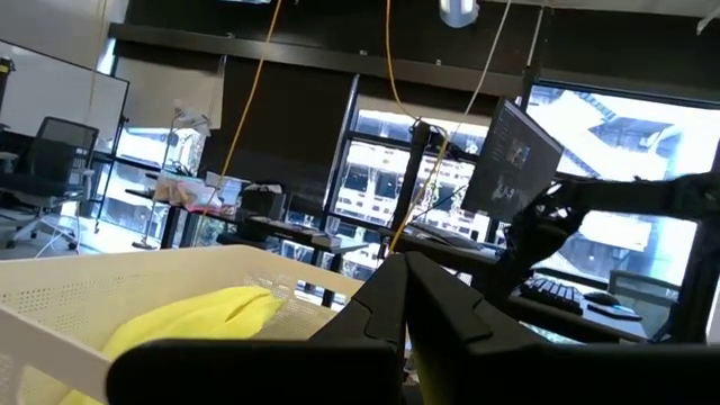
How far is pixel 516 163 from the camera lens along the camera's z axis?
126.2 cm

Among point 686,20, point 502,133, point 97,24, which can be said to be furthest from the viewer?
point 97,24

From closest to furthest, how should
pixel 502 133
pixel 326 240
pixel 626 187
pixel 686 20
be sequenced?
pixel 626 187 → pixel 502 133 → pixel 326 240 → pixel 686 20

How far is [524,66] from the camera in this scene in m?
3.148

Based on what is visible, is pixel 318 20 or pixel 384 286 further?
pixel 318 20

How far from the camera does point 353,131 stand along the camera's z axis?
3.462 m

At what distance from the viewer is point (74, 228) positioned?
3591 mm

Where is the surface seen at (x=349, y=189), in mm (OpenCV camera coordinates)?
(-134, -159, 3454)

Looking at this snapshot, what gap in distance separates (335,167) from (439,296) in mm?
3397

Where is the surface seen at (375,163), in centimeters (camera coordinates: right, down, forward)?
(10.9, -40.0, 342.4)

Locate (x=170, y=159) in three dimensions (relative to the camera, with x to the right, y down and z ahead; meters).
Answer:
(-1.965, -0.480, 3.683)

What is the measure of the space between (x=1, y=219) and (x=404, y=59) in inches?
159.93

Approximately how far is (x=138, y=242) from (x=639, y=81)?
15.605 feet

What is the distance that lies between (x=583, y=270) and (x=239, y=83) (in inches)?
145.56

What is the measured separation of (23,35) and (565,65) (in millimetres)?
4953

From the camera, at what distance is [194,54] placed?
378.8 centimetres

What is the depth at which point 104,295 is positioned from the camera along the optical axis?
36.3 centimetres

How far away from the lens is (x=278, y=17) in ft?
11.996

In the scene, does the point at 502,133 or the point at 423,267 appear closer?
the point at 423,267

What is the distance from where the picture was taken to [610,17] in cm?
303.2

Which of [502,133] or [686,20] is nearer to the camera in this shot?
[502,133]

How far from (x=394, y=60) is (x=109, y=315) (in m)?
3.402

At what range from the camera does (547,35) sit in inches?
123.37
